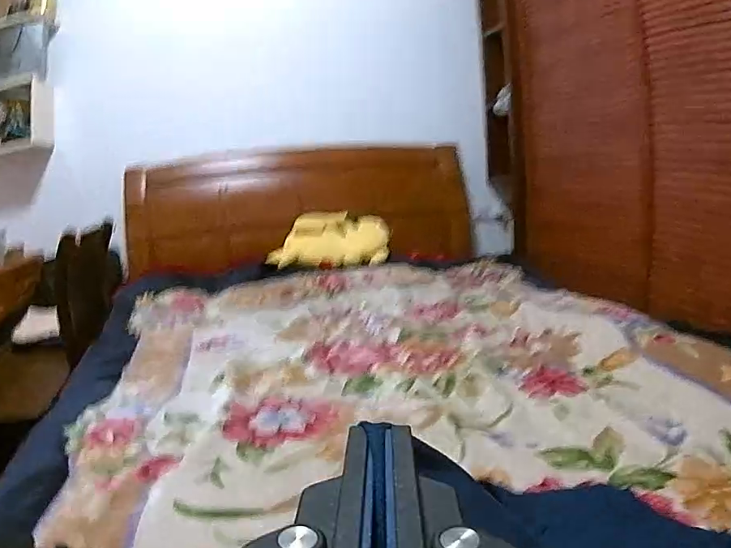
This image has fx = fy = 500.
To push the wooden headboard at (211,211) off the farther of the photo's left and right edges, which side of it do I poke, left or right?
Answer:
left
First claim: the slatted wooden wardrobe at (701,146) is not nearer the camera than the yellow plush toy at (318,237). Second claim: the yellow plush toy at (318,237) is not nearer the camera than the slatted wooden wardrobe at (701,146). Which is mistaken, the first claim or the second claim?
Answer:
the first claim
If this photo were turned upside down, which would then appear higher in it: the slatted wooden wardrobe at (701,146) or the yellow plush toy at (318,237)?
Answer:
the yellow plush toy
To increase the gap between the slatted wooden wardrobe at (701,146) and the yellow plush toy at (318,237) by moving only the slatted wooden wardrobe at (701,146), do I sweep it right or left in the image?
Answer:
right
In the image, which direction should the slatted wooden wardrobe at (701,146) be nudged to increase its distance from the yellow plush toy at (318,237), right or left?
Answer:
right
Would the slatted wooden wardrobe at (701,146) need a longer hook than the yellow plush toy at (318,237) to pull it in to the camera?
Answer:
no
